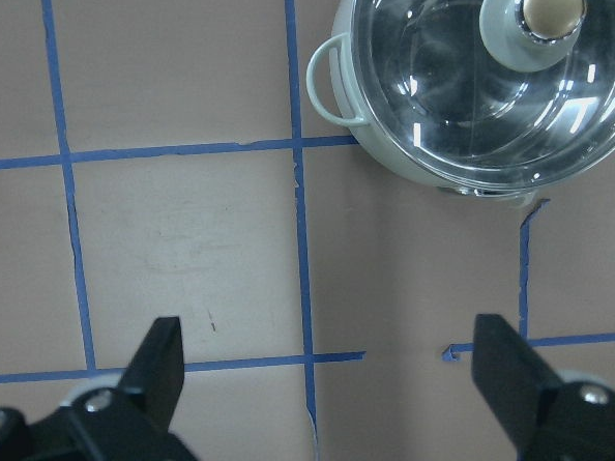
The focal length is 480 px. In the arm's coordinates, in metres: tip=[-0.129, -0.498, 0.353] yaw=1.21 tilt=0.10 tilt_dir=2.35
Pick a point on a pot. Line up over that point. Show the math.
Pot: at (473, 71)
Where the gripper would land: (297, 207)
Error right in the image ≈ 0.157 m
Error up in the image ≈ 0.128 m
Image right, in the arm's axes = (cos(yaw), sin(yaw)) = (cos(1.21), sin(1.21)) = (0.353, 0.936)
Image up, in the arm's axes = (-sin(yaw), cos(yaw)) = (-0.936, 0.353)
Move = error right × image right + error up × image up = 0.157 × (0.353, 0.936) + 0.128 × (-0.936, 0.353) = (-0.064, 0.192) m
Goal = tip + move = (-0.129, -0.498) + (-0.064, 0.192) = (-0.193, -0.306) m
Length of the move = √((-0.064)² + 0.192²) = 0.202 m
Lined up before the move (within 0.02 m)? 0.202 ≥ 0.02, so no
